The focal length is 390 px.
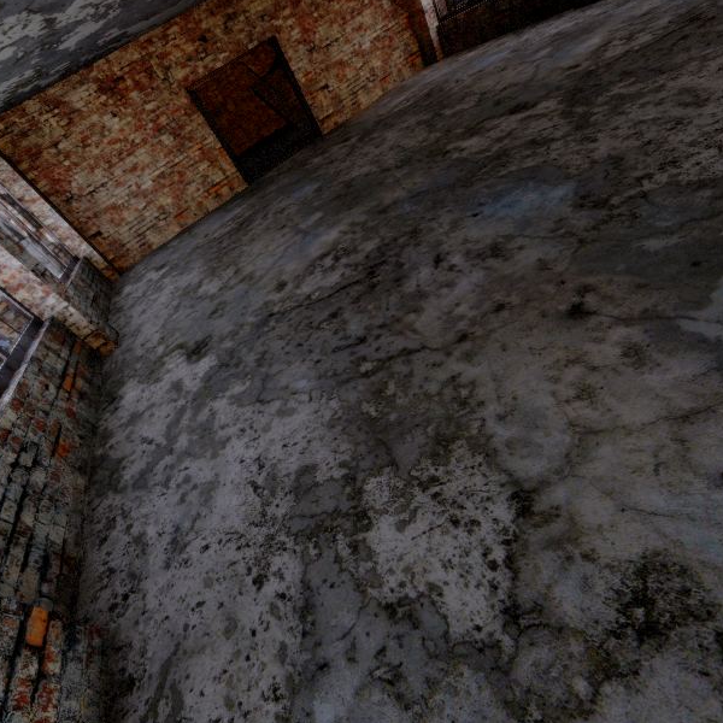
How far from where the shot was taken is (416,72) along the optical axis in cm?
1047

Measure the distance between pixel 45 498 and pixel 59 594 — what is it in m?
0.65

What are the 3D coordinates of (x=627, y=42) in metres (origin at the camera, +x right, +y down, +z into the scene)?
(3.09, -3.71, 4.39)

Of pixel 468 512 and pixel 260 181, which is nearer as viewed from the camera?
pixel 468 512

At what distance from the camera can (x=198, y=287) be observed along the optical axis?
5228 mm

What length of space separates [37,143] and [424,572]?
33.6ft

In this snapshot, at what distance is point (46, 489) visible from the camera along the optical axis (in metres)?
2.45

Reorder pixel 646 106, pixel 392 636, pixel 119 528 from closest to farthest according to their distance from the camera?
pixel 392 636, pixel 119 528, pixel 646 106

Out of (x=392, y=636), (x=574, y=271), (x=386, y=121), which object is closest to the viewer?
(x=392, y=636)

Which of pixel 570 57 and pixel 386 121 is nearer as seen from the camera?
pixel 570 57

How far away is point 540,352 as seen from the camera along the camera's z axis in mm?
1816

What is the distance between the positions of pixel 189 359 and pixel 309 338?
1.42 m

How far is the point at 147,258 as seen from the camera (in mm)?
8666

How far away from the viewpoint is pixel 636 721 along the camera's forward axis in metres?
0.91

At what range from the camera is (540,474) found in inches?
55.9

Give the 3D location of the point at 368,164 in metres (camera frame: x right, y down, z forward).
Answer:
(0.11, -2.97, 5.79)

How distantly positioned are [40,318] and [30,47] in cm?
405

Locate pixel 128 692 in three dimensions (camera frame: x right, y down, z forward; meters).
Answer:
(-0.93, 1.32, 1.57)

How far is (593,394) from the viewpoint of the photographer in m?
1.54

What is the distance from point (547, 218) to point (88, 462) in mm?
3825

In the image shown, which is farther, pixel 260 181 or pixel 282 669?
pixel 260 181

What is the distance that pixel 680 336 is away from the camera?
5.07ft

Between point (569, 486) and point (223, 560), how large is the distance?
1.53 metres
